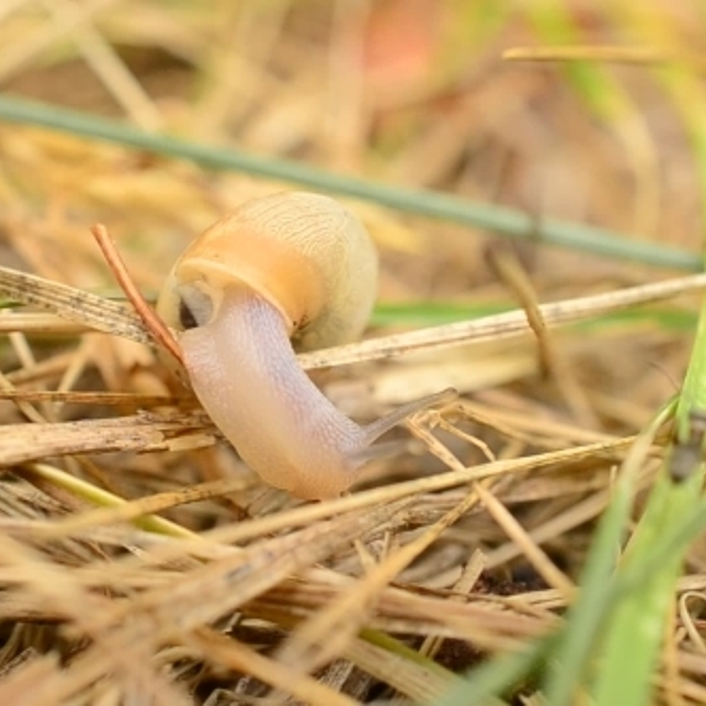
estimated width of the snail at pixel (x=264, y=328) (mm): 11
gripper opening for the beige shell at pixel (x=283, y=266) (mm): 12
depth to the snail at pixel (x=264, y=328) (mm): 99
